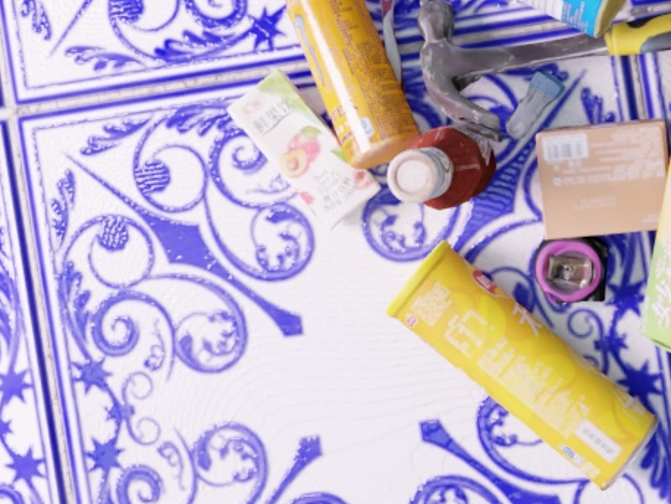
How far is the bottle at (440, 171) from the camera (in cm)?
94.8
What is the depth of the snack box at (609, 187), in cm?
99.3
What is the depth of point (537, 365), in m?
0.977
